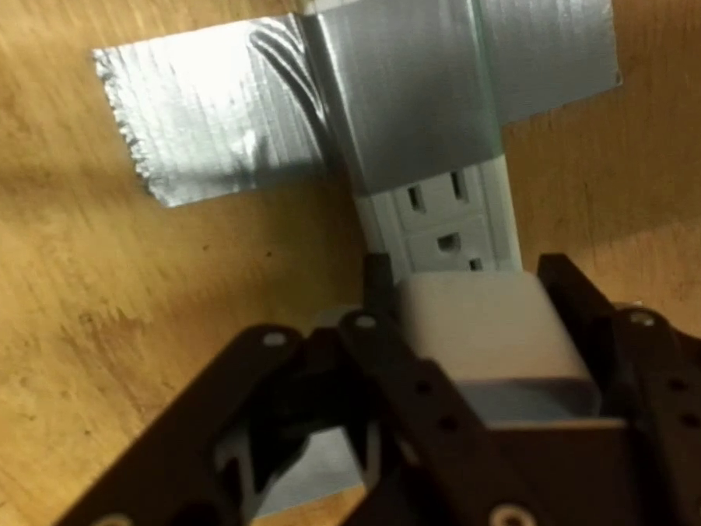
- straight-line distance pixel (415, 228) to pixel (576, 92) (cm): 7.3
- depth of pixel (201, 171) (cm): 18.0
- pixel (415, 228) or pixel (553, 350) in front: pixel (553, 350)
- farther from viewpoint pixel (576, 92) vs pixel (363, 173): pixel (576, 92)
- pixel (201, 171) ↔ pixel (553, 350) distance (cm): 11.6
- camera depth of pixel (428, 246) (cm): 17.0
- point-to-point distance pixel (363, 173)–pixel (428, 246) (cm): 3.0
- pixel (15, 156) depth estimate (cm): 17.3
